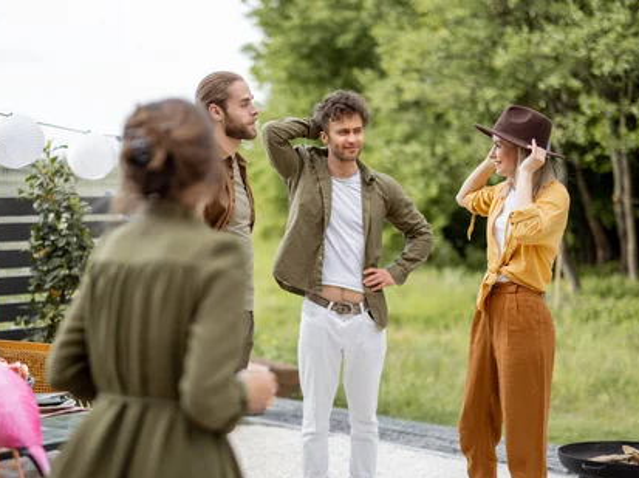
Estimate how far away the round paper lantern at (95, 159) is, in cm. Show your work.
Edge pixels: (66, 155), (119, 155)
Real size ≈ 31.1 cm
Size in the image = 119 − 66 = 53 px
Focal length ≈ 1130 px
Distance from the camera = focal length × real size ÷ size in the image = 1130 × 31.1 ÷ 53 = 663.1 cm
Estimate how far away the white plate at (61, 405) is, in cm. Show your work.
Edge pixels: (38, 406), (76, 402)
Real size ≈ 15.1 cm
Size in the image = √((76 − 38)² + (406 − 402)²) = 38 px
Distance from the camera = focal length × real size ÷ size in the image = 1130 × 15.1 ÷ 38 = 449.0 cm
